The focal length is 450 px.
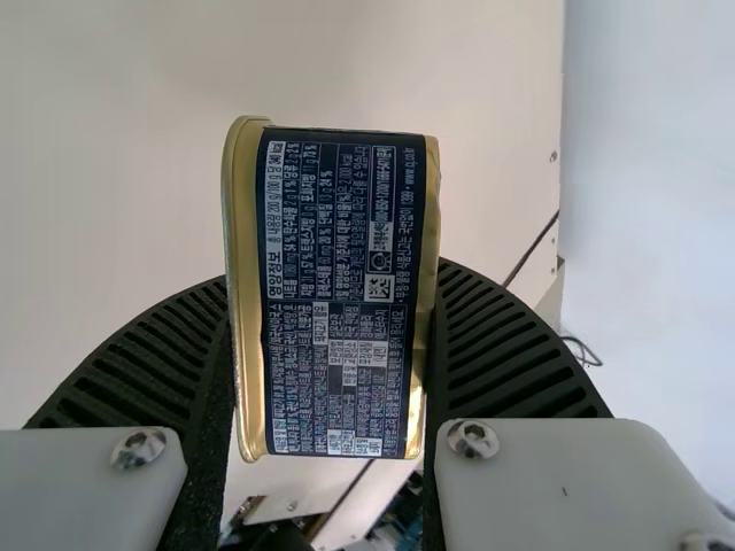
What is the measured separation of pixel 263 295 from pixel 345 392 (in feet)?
0.104

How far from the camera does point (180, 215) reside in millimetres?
234

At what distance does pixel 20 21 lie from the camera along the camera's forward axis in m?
0.152

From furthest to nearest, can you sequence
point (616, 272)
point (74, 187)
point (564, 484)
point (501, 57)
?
point (616, 272), point (501, 57), point (74, 187), point (564, 484)

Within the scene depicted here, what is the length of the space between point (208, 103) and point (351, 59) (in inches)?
3.72

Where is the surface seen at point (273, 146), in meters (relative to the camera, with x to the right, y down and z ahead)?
(-0.021, -0.027, 0.098)

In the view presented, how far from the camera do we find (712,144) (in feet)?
1.592

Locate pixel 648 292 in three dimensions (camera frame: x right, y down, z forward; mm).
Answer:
(518, 44, 820)

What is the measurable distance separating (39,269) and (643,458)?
0.230 metres

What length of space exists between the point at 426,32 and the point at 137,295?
243mm

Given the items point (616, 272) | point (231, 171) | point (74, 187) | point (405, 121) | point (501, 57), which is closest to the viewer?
point (231, 171)

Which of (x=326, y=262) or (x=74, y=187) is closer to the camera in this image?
(x=326, y=262)

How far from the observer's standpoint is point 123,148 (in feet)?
0.647

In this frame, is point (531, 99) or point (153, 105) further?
point (531, 99)

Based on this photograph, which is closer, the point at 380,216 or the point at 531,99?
the point at 380,216

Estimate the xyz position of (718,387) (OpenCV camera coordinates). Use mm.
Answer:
(714, 242, 902)

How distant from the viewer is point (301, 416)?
0.371 feet

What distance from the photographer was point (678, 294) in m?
0.763

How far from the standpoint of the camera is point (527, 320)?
101mm

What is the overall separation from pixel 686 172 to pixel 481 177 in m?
0.285

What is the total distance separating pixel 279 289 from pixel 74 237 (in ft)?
0.492

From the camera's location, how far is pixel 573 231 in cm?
81.1

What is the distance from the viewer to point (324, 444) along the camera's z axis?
0.380 ft
